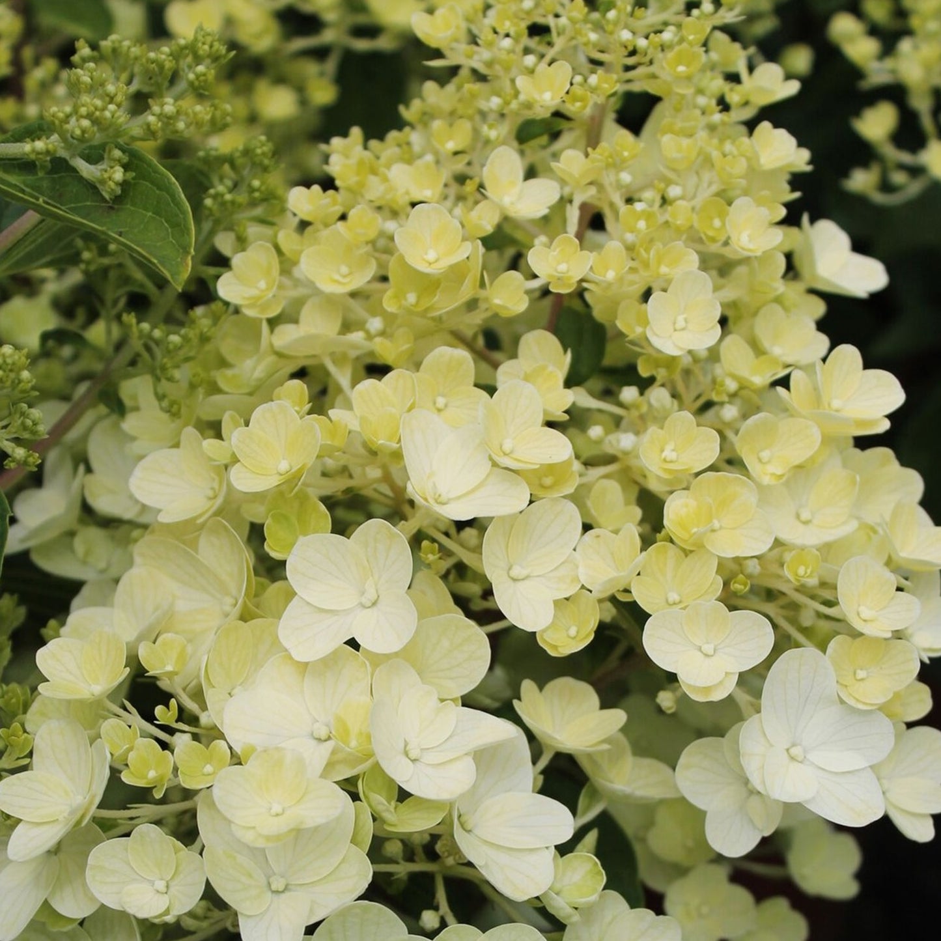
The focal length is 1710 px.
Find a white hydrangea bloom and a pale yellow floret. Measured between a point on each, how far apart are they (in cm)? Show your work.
White hydrangea bloom: at (816, 744), depth ≈ 35.4 cm
Pale yellow floret: at (684, 315), depth ≈ 37.8 cm
Gap in the image plane ≈ 9.4 cm
Depth gap = 37.8 - 35.4 = 2.4 cm
Total distance = √(gap in the image plane² + depth gap²) = √(9.4² + 2.4²) = 9.7 cm
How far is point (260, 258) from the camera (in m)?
0.40
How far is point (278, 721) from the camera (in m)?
0.34
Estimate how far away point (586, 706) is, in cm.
37.0
